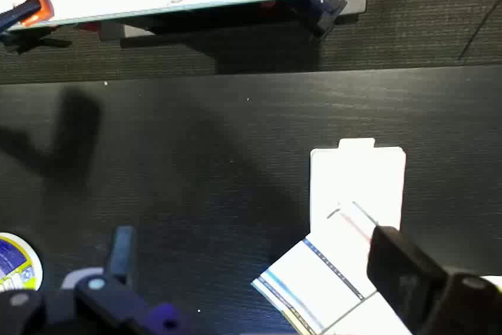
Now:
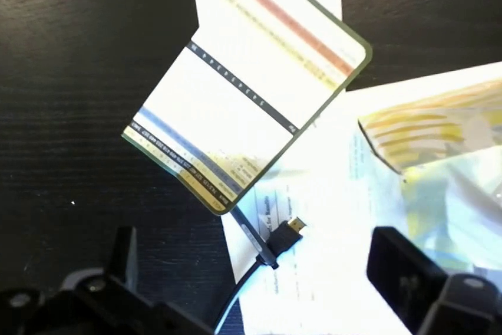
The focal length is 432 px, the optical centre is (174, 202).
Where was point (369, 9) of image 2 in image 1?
[413, 234]
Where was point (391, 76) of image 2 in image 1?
hidden
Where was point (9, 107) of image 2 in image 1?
[168, 245]
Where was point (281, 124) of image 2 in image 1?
[354, 293]
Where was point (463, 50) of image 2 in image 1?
[466, 266]
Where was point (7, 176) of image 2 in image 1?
[155, 287]
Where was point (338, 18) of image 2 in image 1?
hidden
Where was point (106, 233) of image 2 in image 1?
[218, 333]
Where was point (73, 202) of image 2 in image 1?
[199, 310]
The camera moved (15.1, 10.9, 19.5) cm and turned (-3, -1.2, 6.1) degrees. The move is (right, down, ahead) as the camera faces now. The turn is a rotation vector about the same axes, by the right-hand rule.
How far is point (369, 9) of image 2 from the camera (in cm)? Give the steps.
Same point in image 1: (413, 234)
Lens distortion: small
Corrected for the turn = (413, 234) rotated by (3, 1.2, -6.1) degrees = (426, 185)
Disparity in y = 185 - 9 = 176 px
Pixels from centre = 185 - 202 = -17 px
Depth = (focal length * move down - pixels from centre * move ahead) / disparity = (432 * 10.9 - (-17) * 19.5) / 176 = (4708.8 - (-331.5)) / 176 = 5040.3 / 176 = 28.6 cm
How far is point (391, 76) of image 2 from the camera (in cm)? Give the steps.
Same point in image 1: hidden, so can't triangulate
Depth: about 29.8 cm
